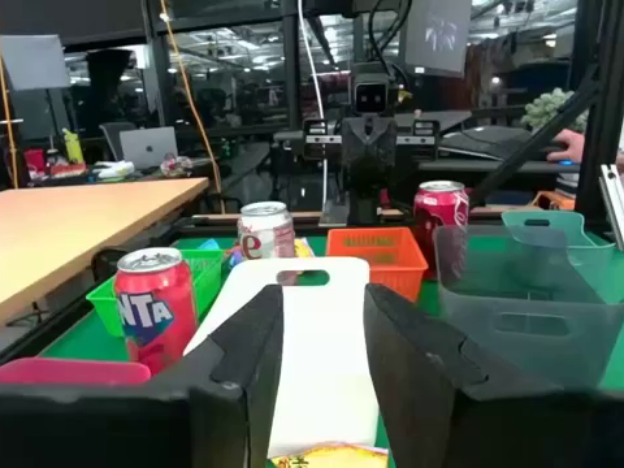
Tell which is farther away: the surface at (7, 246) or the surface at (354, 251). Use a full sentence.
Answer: Depth comparison of the surface at (7, 246) and the surface at (354, 251): the farther is the surface at (7, 246).
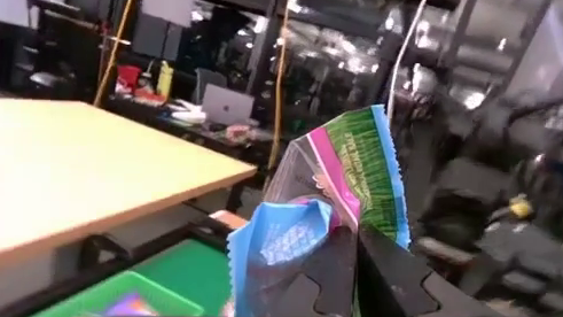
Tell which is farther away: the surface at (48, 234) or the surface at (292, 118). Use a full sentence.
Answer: Depth comparison of the surface at (48, 234) and the surface at (292, 118): the farther is the surface at (292, 118).
